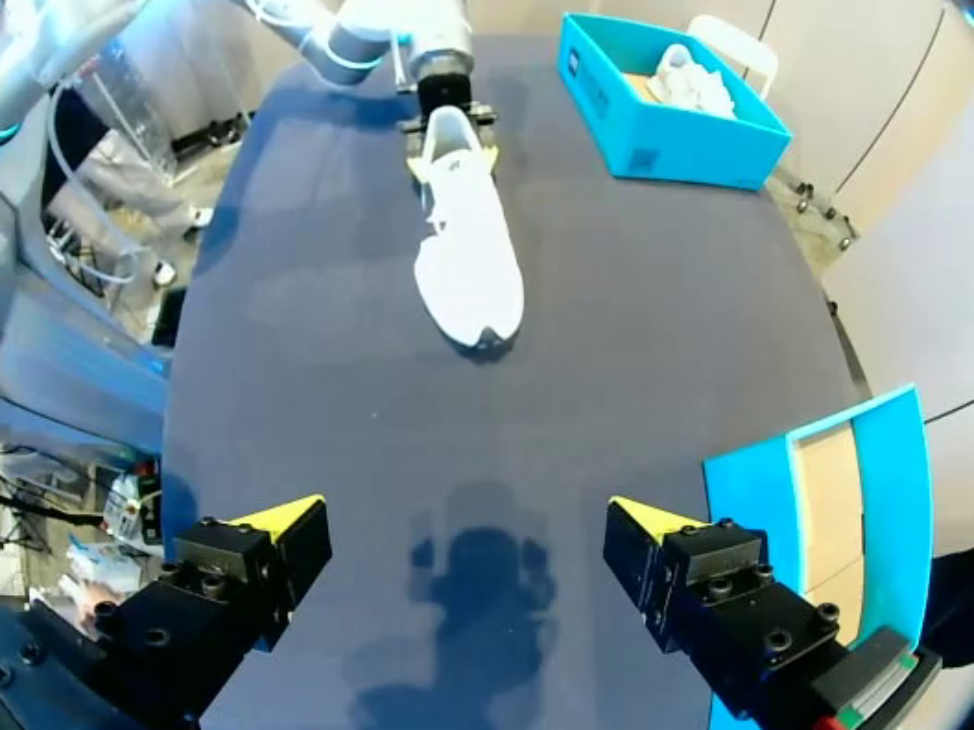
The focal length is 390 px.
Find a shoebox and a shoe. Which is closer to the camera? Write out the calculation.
Shoebox: at (653, 141), depth ≈ 42.6 cm
Shoe: at (469, 279), depth ≈ 36.3 cm
Compare the depths: 36.3 < 42.6
Closer: shoe
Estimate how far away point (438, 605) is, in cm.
32.2
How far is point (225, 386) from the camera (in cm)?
40.6
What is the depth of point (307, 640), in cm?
30.5
